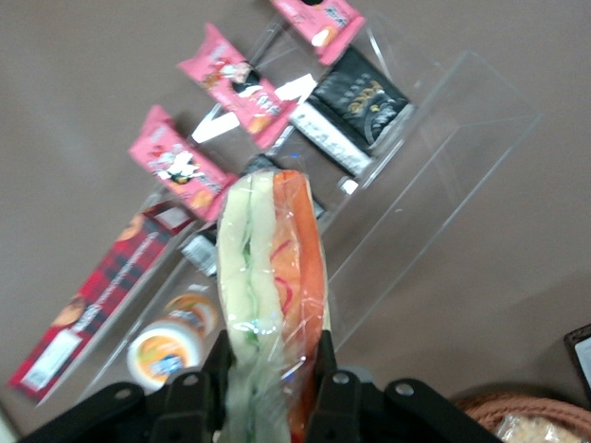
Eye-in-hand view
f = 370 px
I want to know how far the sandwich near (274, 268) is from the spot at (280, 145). 22.5 cm.
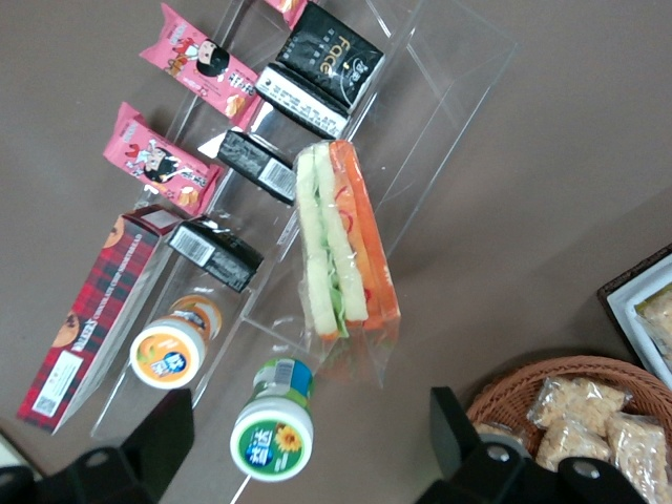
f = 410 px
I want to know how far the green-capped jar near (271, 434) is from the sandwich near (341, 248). 13.3 cm.
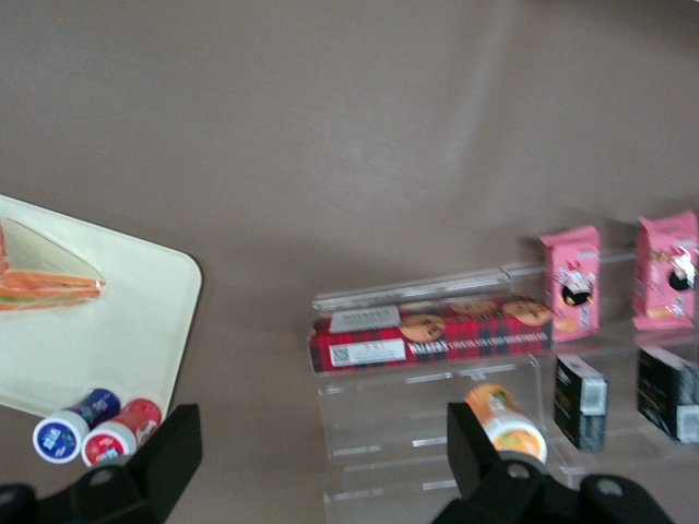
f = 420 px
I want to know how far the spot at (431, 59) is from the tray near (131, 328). 49.5 cm.
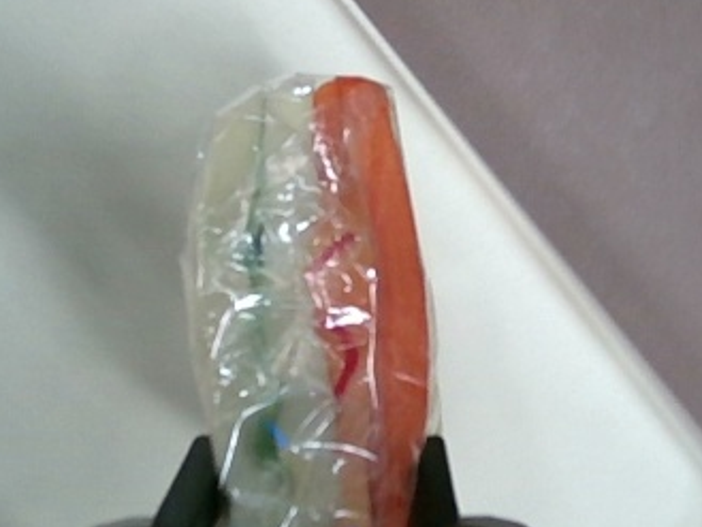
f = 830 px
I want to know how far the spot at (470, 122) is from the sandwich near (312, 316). 16.2 cm.
